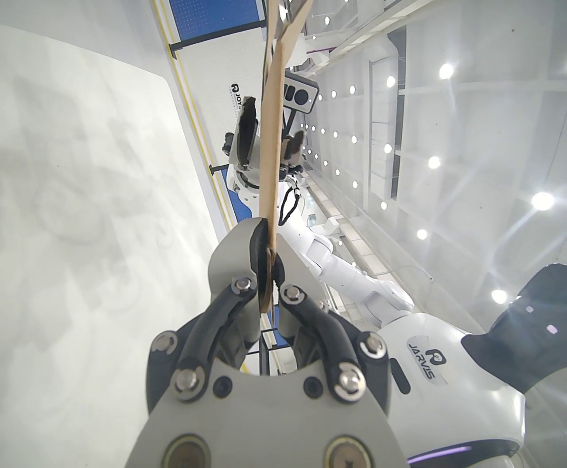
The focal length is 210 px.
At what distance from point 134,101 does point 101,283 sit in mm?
333

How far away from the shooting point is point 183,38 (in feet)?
7.631

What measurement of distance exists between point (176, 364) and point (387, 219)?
585.8 cm

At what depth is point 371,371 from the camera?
0.064 metres

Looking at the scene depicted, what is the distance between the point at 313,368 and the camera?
6.4cm

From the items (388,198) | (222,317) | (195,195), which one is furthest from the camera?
(388,198)

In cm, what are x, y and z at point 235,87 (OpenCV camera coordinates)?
(-44.8, -189.0, 260.0)

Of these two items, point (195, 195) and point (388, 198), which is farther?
point (388, 198)

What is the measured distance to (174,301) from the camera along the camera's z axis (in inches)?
15.44

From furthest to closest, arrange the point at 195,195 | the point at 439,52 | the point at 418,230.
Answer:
the point at 418,230 → the point at 439,52 → the point at 195,195

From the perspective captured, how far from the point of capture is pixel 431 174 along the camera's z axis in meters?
3.704

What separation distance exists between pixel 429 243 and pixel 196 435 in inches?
202.16

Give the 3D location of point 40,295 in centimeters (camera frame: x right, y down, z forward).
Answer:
(-19.6, 4.9, 16.6)

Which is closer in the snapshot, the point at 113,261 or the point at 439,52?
the point at 113,261

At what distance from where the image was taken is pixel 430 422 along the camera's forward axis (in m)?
0.336

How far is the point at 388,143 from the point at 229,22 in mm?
3744

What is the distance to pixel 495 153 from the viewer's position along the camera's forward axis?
263.3cm

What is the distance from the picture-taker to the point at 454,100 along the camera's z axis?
116.01 inches

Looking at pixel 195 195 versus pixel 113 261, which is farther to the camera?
pixel 195 195

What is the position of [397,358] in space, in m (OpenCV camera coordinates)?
(0.261, 0.249, 0.425)

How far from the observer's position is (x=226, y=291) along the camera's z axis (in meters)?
0.086

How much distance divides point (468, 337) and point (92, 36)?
212.8 cm

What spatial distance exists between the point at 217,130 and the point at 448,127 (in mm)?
3561
